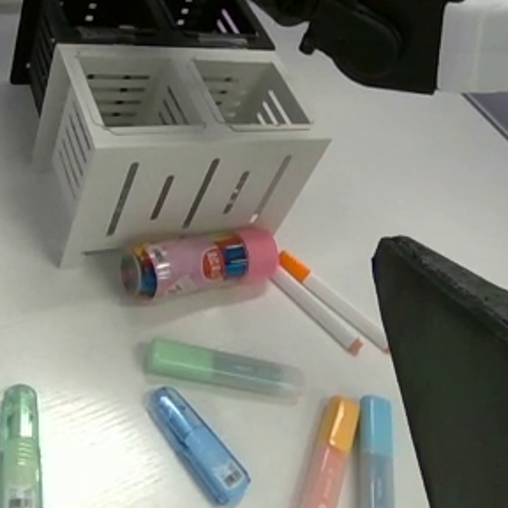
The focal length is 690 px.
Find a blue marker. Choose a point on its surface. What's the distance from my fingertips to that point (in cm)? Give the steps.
Where the fingertips would meet: pixel (168, 249), depth ≈ 14.9 cm
Blue marker: pixel (203, 454), depth ≈ 44.0 cm
Ahead = object depth - fingertip depth = 44.0 - 14.9 = 29.1 cm
Right of the fingertips ≈ 1.1 cm
Down from the fingertips ≈ 16.3 cm
Distance = sqrt(ahead^2 + right^2 + down^2) = sqrt(29.1^2 + 1.1^2 + 16.3^2) = 33.4 cm
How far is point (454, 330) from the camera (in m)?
0.107
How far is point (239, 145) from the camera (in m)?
0.482
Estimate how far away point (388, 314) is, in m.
0.142
